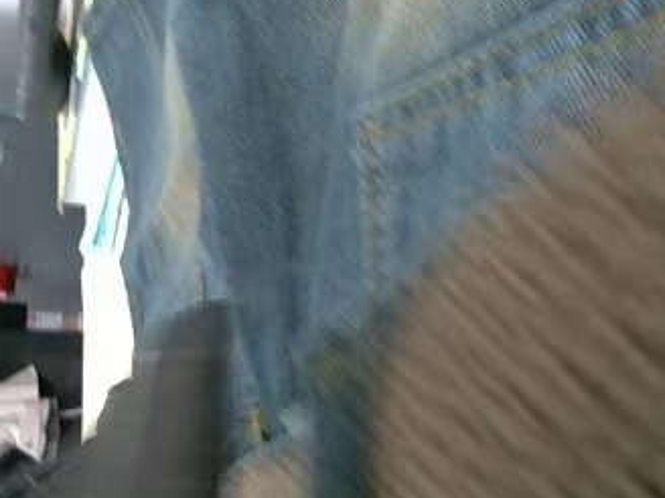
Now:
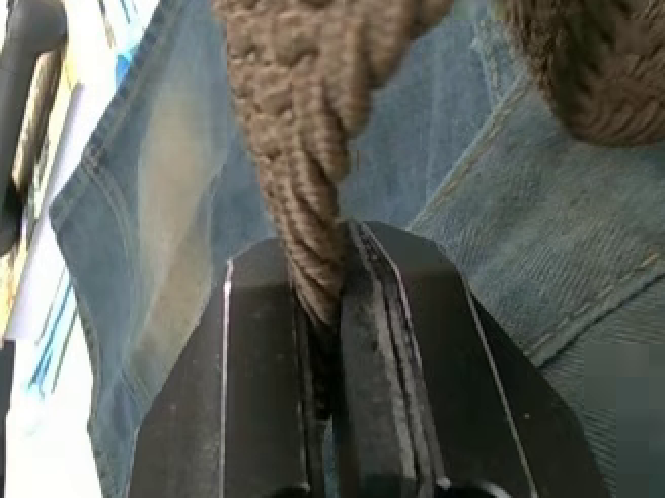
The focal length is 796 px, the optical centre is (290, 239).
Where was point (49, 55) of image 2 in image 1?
out of view
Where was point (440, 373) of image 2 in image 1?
on the gripper
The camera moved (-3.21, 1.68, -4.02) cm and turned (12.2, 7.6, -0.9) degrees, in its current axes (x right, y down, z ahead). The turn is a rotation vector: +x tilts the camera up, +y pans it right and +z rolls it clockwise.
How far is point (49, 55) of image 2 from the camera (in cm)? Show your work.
In image 1: out of view, so can't triangulate
Estimated depth ≈ 56.7 cm
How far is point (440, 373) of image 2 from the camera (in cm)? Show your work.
In image 1: it moves with the camera, so can't triangulate
Estimated depth ≈ 6.4 cm
